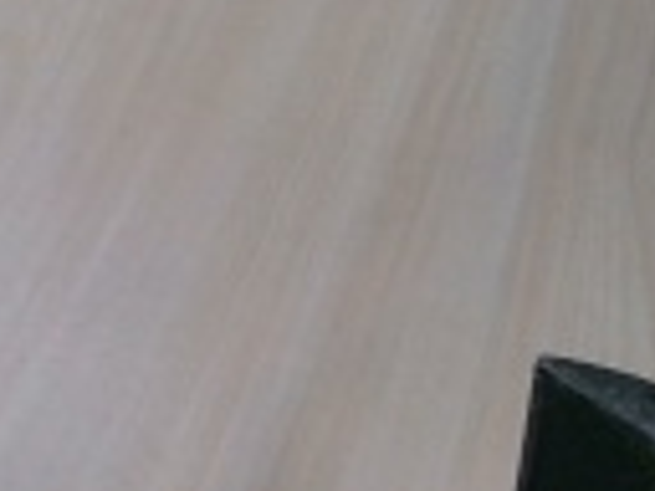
Operator: what is distance of point (360, 478) to the camera
Report lengths in cm. Digits only.
Robot: 20.5
Operator: the depth at point (437, 467)? Report lengths in cm. Digits only.
Robot: 20.9
Operator: closest to cam between point (606, 391) and point (69, 452)?
Robot: point (606, 391)
Operator: Depth of point (63, 43) from the viewer? Report lengths in cm. Digits only.
Robot: 27.7
Operator: Camera-to-point (17, 99) range? Report lengths in cm. Digits only.
Robot: 26.1
Operator: At what distance from the camera does point (28, 411) appear? Report lengths in cm. Digits only.
Robot: 20.3
Operator: If I drew a straight line from point (606, 391) to point (437, 467), how long would it be? Report lengths in cm. Digits only.
Robot: 11.3
